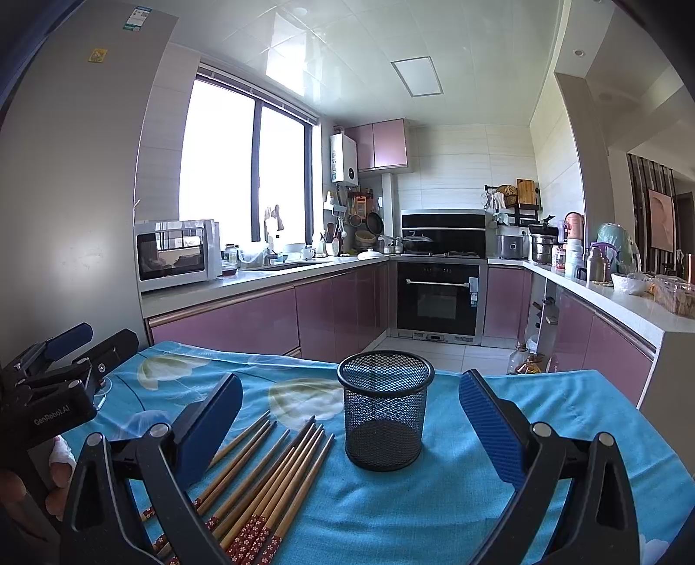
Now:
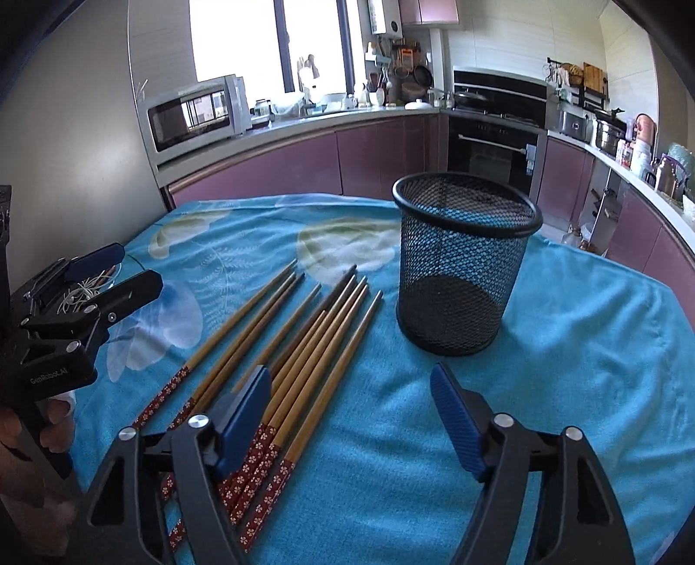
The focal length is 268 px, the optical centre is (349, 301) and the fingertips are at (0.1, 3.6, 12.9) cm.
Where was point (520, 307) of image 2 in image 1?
[438, 433]
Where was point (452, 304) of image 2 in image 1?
[383, 439]
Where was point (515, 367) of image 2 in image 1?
[433, 472]
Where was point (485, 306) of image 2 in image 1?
[407, 437]
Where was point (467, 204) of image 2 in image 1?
[389, 373]
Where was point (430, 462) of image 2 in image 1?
[375, 532]
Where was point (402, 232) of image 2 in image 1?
[344, 396]
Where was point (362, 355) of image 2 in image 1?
[322, 475]
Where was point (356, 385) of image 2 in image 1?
[319, 493]
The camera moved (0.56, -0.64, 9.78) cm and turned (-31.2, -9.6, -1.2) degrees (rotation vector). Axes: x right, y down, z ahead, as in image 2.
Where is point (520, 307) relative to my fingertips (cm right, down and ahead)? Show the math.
Same point in image 1: (438, 433)
Lens distortion: too large to triangulate
Depth: about 19.3 cm
Right of the camera: about 14.5 cm
Down from the camera: about 0.6 cm
Offset = (right, down, depth) - fingertips = (14.5, 0.6, 19.3) - (0.1, 3.6, 12.9) = (14.4, -3.0, 6.4) cm
Between the fingers? no
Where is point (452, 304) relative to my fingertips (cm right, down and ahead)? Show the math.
Same point in image 1: (383, 439)
Lens distortion: too large to triangulate
Depth: about 14.8 cm
Right of the camera: about 6.0 cm
Down from the camera: about 0.2 cm
Offset = (right, down, depth) - fingertips = (6.0, 0.2, 14.8) - (0.1, 3.6, 12.9) = (5.9, -3.4, 1.9) cm
Between the fingers? no
